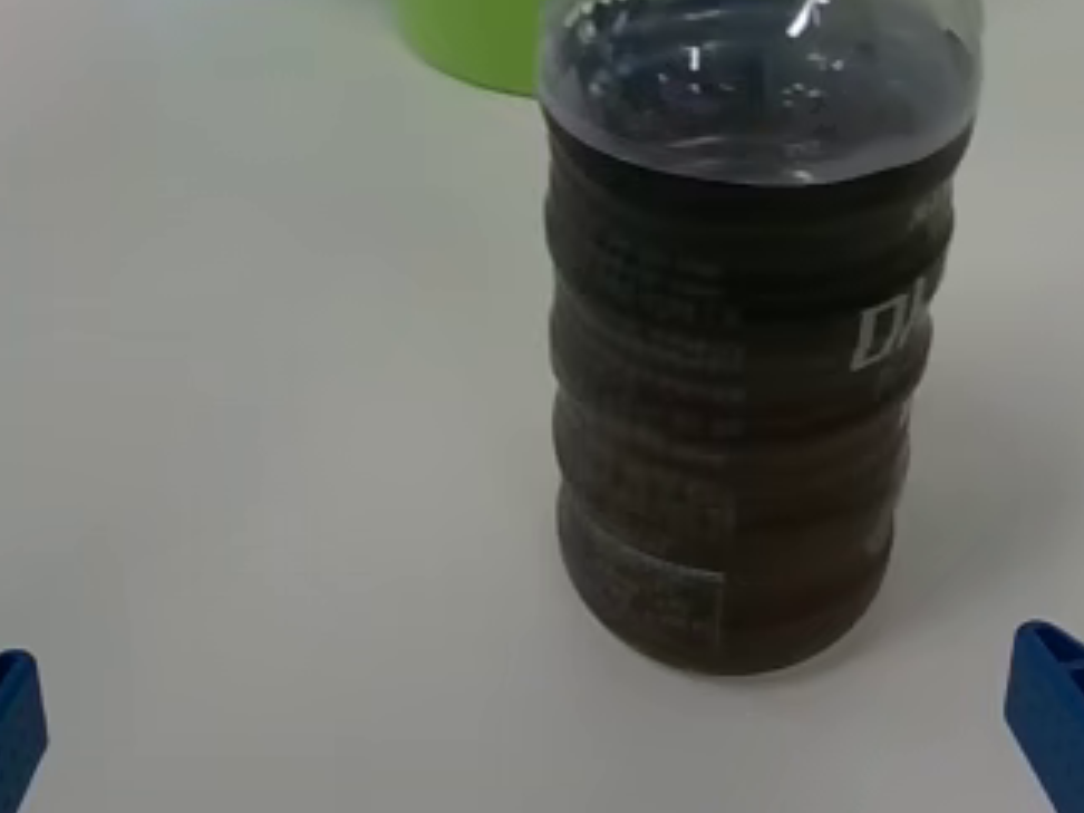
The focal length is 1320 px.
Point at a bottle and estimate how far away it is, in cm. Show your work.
Pixel: (757, 112)
Endpoints: (550, 145), (965, 145)
Span in pixels = 965 - 550 = 415 px
True span ≈ 6.3 cm
Distance = focal length · true span / span in pixels = 1320 · 6.3 / 415 = 20.0 cm
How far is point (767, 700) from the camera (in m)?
0.257
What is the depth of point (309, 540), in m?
0.296
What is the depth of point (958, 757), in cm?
24.6
